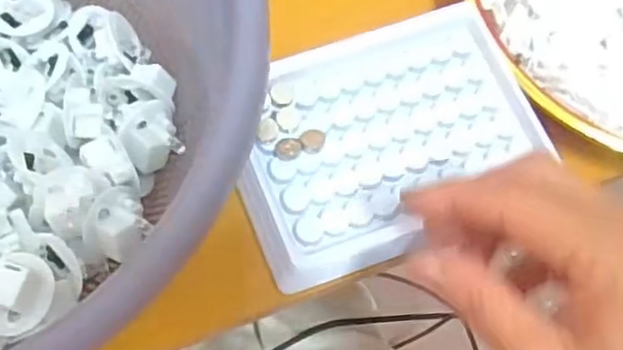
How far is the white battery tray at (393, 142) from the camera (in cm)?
31.9
